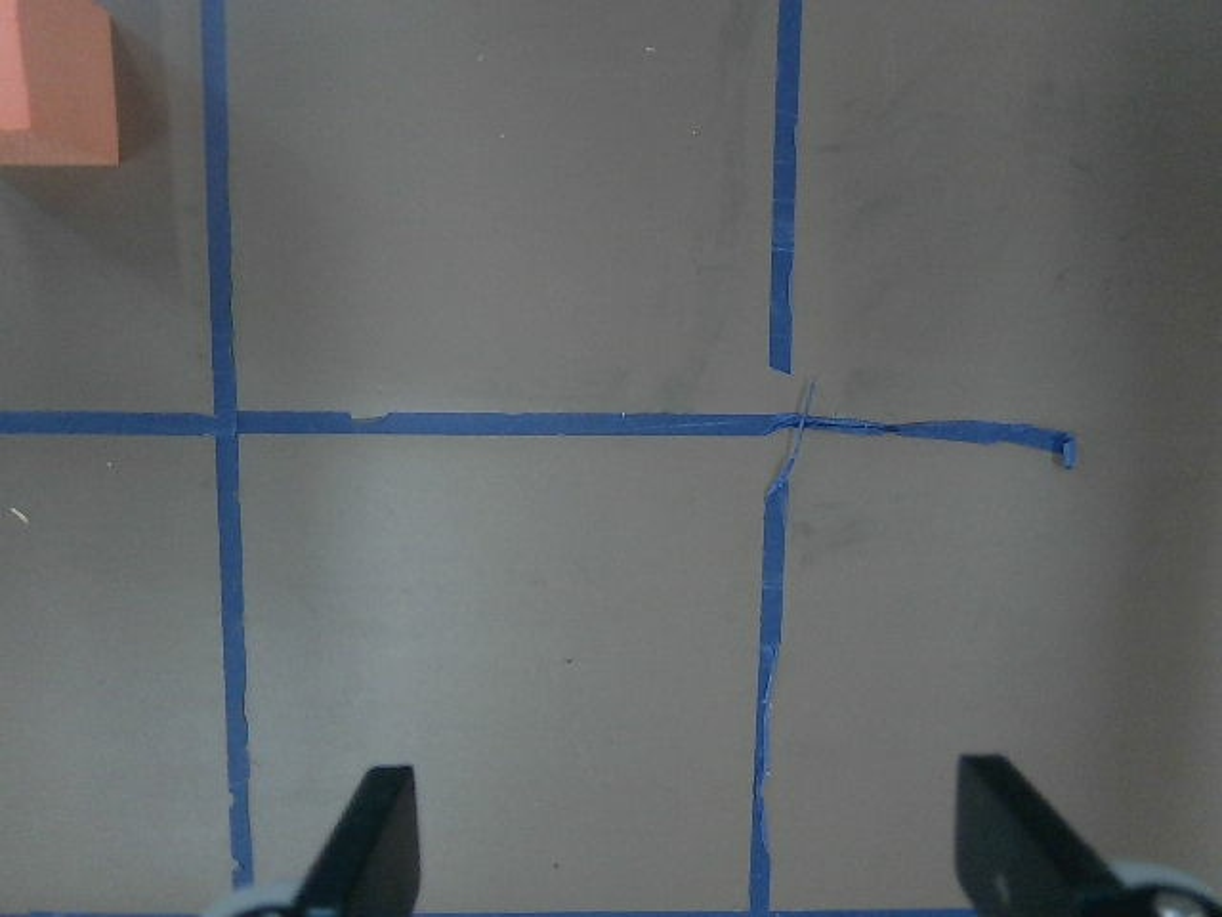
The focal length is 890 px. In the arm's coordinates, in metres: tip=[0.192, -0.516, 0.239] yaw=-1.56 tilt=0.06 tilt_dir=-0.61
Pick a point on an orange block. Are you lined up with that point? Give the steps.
Orange block: pixel (58, 62)
Where the gripper would land: (628, 559)
Offset right in the picture: about -0.214 m
Offset up in the picture: about 0.205 m
Picture right, in the arm's axes = (cos(yaw), sin(yaw)) = (cos(-1.56), sin(-1.56)) = (0.011, -1.000)
Picture up, in the arm's axes = (-sin(yaw), cos(yaw)) = (1.000, 0.011)
Move = offset right * picture right + offset up * picture up = -0.214 * (0.011, -1.000) + 0.205 * (1.000, 0.011) = (0.203, 0.216) m
Target = tip + move = (0.192, -0.516) + (0.203, 0.216) = (0.395, -0.300) m
Distance to move = sqrt(0.203^2 + 0.216^2) = 0.296 m
Lined up (within 0.02 m)? 0.296 >= 0.02, so no
